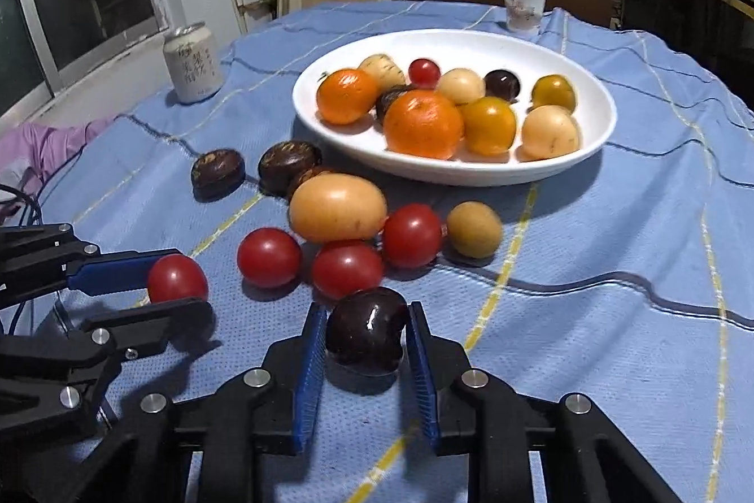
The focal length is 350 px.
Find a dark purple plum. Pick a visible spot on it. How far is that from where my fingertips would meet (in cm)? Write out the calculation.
Where the fingertips would meet: at (370, 321), depth: about 12.9 cm
Dark purple plum: at (365, 338), depth: about 11.0 cm
Forward = object depth - fingertip depth = 11.0 - 12.9 = -1.9 cm
Right of the fingertips: about -0.2 cm
Down from the fingertips: about 0.0 cm
Distance = sqrt(forward^2 + right^2 + down^2) = sqrt((-1.9)^2 + (-0.2)^2 + 0.0^2) = 1.9 cm
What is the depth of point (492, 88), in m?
0.25
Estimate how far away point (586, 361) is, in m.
0.12
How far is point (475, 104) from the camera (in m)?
0.20
